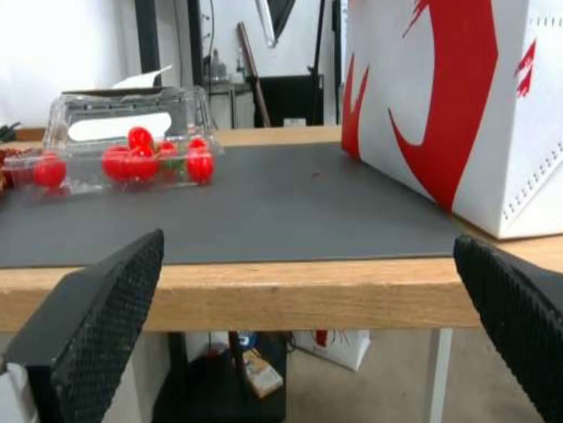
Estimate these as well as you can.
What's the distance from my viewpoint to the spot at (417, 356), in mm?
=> 1458 millimetres
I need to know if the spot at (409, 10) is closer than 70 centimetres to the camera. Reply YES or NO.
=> YES
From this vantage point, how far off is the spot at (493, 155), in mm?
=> 225 millimetres
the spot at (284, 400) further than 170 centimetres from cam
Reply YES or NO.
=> NO
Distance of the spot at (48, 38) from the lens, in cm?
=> 76.7 centimetres
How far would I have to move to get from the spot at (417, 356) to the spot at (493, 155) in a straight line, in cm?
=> 139.0 centimetres
